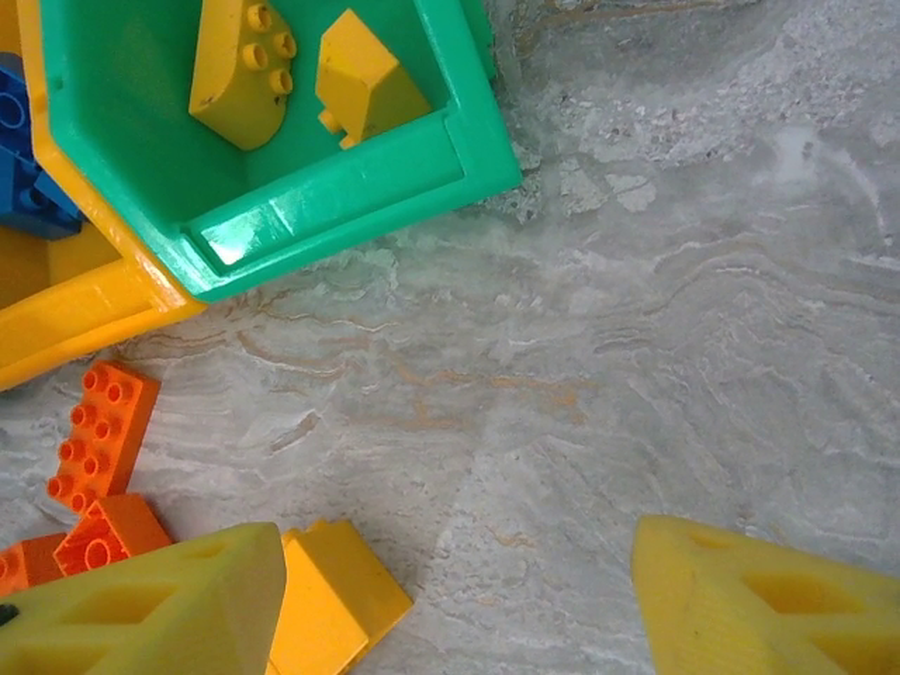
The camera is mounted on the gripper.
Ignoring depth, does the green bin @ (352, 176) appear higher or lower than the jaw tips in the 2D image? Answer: higher
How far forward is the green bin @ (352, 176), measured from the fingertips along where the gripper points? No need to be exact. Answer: 10 cm
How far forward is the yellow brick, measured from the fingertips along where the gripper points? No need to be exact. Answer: 5 cm
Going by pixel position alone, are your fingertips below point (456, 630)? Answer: no
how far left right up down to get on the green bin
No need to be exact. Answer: 3 cm to the left, 5 cm up
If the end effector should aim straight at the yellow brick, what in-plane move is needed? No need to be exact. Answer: 4 cm to the left, 7 cm down
